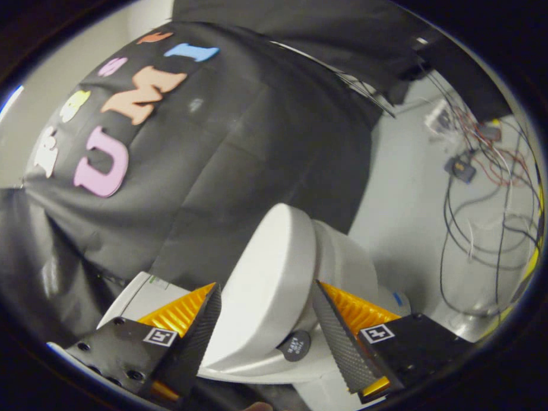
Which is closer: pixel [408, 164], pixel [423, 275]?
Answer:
pixel [423, 275]
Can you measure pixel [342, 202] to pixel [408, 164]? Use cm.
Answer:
35.0 centimeters
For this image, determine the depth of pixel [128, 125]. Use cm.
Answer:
58.3 centimeters
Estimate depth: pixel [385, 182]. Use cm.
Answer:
74.0 centimeters
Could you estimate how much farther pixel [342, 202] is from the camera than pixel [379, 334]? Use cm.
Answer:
75.2 centimeters
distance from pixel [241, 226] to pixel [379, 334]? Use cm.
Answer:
69.5 centimeters
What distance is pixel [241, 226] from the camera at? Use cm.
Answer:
73.3 centimeters
